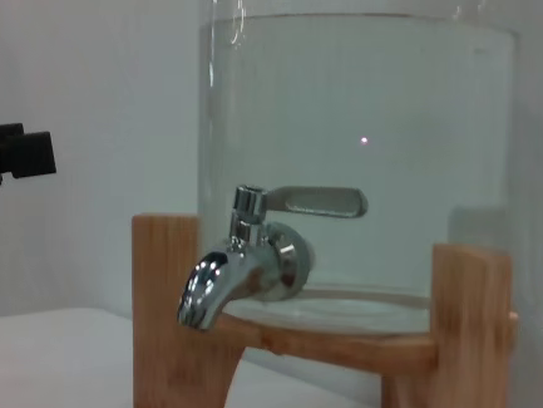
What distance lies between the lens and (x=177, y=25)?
0.69 meters

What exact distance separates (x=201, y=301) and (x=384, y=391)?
21.8cm

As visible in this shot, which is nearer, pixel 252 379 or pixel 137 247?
pixel 137 247

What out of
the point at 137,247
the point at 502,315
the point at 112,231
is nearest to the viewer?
the point at 502,315

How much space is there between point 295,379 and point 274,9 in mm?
353

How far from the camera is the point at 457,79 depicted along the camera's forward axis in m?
0.32

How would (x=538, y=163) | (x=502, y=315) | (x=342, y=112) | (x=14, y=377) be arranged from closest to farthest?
(x=502, y=315) → (x=342, y=112) → (x=538, y=163) → (x=14, y=377)

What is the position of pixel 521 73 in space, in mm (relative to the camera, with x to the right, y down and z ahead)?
(145, -76, 441)

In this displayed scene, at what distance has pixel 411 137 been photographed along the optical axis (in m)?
0.32

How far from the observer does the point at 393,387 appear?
45.4 cm

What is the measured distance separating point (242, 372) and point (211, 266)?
343 mm

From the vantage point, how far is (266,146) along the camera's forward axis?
1.065ft

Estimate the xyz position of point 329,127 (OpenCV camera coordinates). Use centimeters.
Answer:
(2.4, -3.2, 31.6)

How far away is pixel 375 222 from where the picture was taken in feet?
1.04

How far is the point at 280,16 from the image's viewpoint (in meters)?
0.32

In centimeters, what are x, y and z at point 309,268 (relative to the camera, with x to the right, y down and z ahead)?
(1.6, 2.7, 32.1)

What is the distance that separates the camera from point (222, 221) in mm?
330

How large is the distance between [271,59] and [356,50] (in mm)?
36

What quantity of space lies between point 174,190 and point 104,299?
0.592 ft

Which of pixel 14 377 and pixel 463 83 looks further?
pixel 14 377

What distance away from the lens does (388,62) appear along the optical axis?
313 millimetres

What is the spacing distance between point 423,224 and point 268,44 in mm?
100

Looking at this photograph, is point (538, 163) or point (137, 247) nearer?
point (137, 247)
